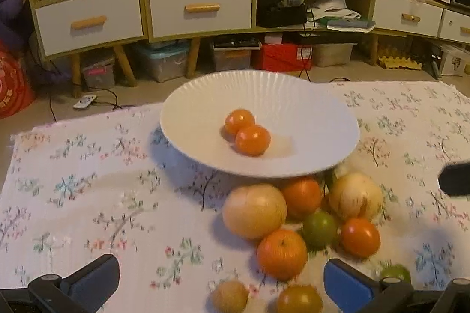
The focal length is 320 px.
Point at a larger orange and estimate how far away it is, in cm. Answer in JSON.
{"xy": [282, 253], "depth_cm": 22.0}
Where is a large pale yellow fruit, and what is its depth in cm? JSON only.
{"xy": [254, 210], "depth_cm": 23.5}
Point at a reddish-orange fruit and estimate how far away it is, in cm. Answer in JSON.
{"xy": [359, 236], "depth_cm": 23.5}
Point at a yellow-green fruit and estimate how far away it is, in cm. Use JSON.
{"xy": [299, 305], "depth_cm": 19.5}
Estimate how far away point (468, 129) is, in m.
0.388
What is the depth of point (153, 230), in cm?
26.5
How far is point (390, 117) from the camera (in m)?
0.393
